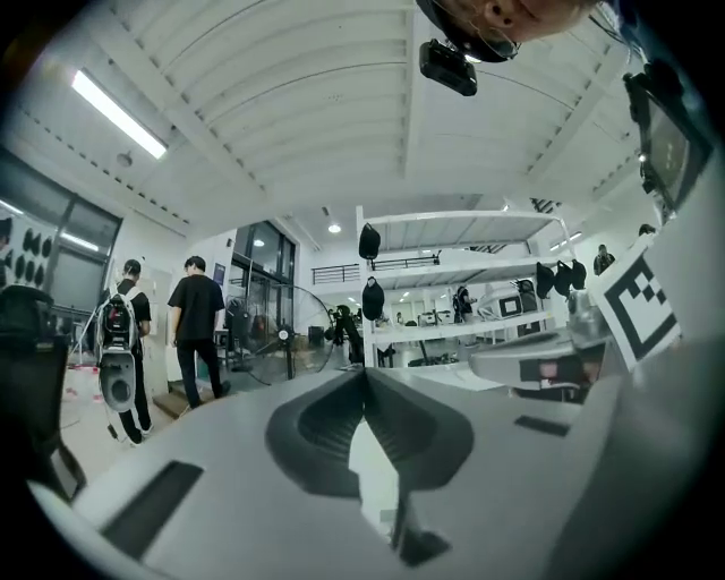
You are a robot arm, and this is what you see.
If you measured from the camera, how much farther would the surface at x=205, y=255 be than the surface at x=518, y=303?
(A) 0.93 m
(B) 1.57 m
B
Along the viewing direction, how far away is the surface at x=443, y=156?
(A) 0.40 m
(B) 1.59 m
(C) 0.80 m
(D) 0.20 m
B
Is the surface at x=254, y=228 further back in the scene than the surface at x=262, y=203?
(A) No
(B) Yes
B
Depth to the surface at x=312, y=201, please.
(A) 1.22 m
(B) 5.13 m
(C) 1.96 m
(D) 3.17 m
C
